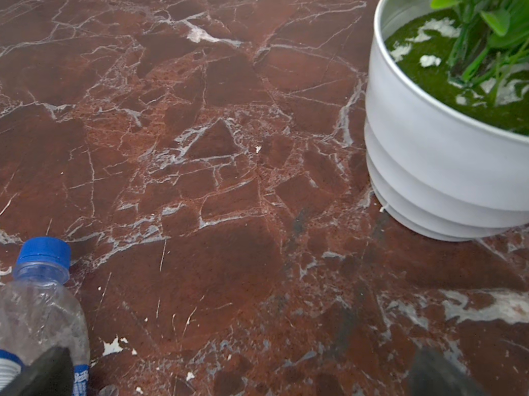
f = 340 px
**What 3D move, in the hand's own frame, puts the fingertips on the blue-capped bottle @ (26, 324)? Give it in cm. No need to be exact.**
Left by 11 centimeters, then down by 6 centimeters, then forward by 7 centimeters.

